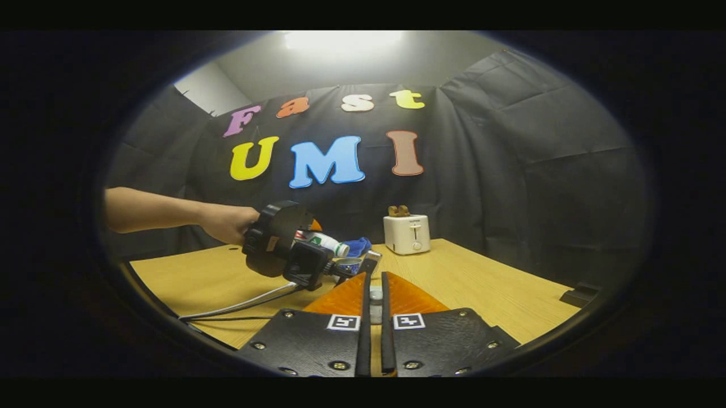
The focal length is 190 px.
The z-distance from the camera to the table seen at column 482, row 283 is 0.261 m.
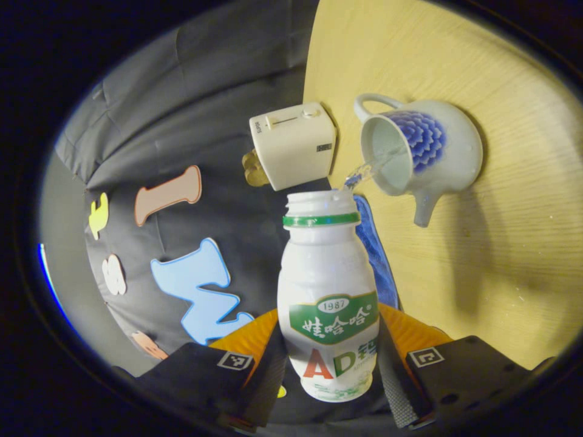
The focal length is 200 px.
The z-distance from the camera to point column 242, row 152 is 0.598 m.
